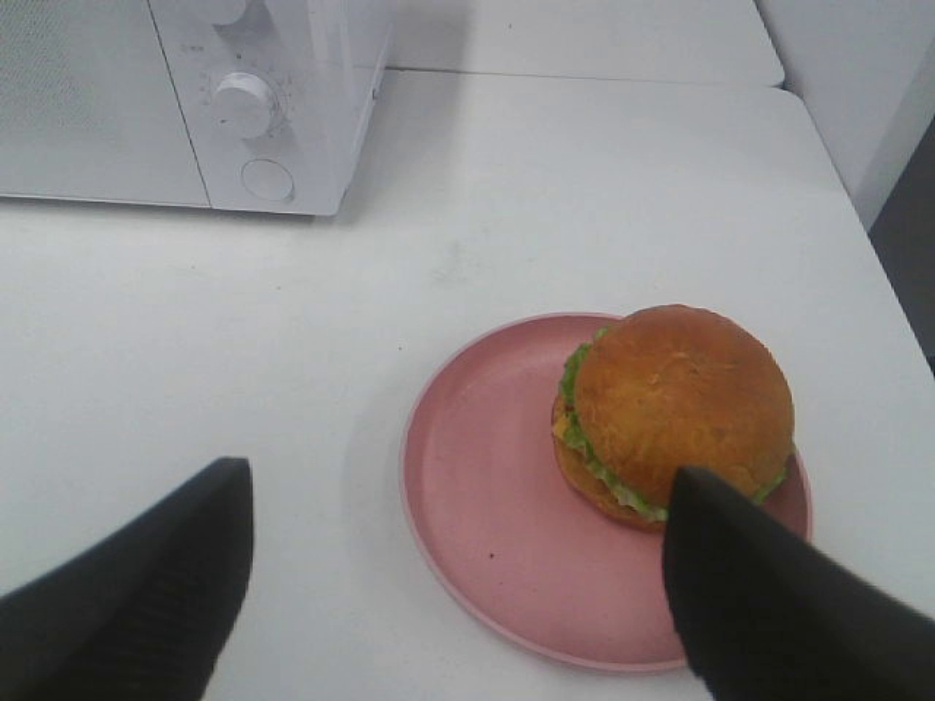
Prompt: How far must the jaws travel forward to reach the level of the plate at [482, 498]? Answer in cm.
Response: 22.5 cm forward.

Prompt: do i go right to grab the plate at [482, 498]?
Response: Yes

